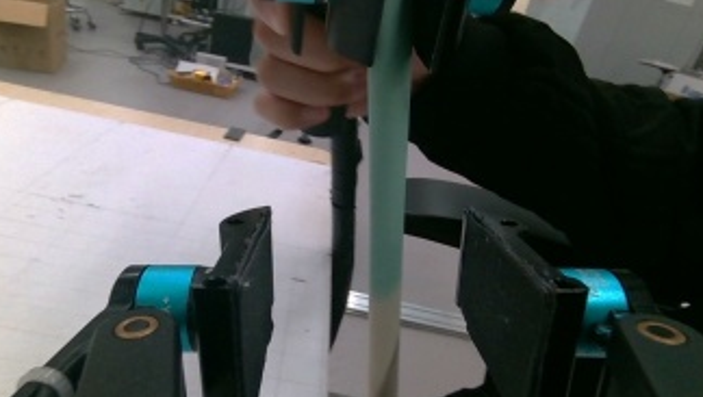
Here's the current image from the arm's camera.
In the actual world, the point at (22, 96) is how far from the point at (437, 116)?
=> 20.0 in
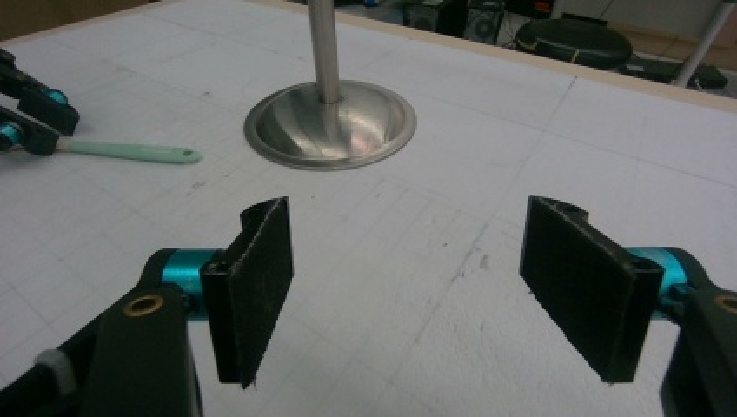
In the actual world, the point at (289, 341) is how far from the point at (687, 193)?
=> 11.1 in
